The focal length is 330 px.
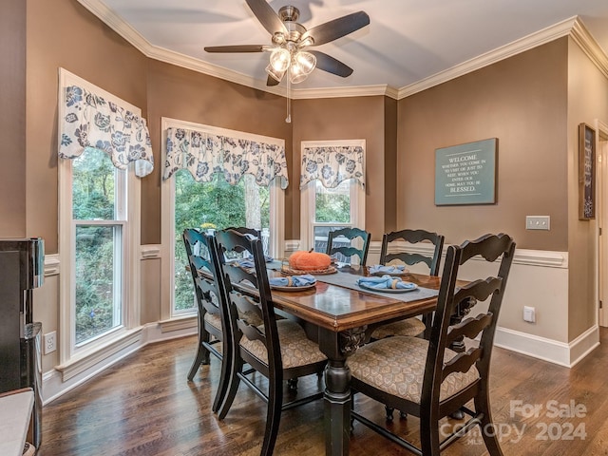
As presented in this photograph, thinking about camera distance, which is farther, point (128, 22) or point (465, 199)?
point (465, 199)

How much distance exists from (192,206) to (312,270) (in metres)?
1.74

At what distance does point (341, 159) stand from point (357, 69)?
3.01 ft

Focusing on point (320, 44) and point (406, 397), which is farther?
point (320, 44)

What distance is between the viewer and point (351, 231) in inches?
106

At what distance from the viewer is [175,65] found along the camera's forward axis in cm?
311

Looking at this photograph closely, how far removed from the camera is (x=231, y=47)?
2322mm

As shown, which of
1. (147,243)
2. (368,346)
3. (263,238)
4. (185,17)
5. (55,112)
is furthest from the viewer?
(263,238)

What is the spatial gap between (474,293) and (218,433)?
1447 millimetres

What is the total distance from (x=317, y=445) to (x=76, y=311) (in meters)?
1.90

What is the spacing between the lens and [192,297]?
10.9 feet

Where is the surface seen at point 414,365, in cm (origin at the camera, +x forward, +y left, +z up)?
(138, -46, -57)

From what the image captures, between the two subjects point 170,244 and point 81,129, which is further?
point 170,244

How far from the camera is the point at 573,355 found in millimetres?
2580

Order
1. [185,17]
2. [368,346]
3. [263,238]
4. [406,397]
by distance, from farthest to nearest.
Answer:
[263,238] → [185,17] → [368,346] → [406,397]

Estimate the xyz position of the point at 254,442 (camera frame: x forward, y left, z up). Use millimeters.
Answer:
(1656, 250, -1074)

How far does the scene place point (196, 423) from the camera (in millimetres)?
1807

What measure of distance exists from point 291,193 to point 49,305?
2.48 meters

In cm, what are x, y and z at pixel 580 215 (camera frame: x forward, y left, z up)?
(269, -225, 10)

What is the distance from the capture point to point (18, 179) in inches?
74.1

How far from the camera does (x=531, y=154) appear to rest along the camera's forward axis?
9.11 ft

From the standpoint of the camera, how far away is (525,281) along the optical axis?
2.79 metres

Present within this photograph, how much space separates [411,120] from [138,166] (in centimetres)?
291
